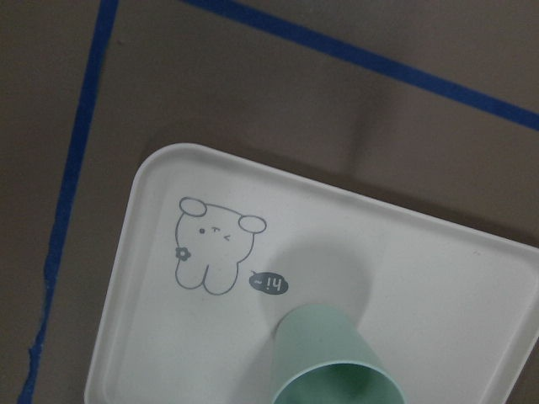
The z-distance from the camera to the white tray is 268 millimeters.
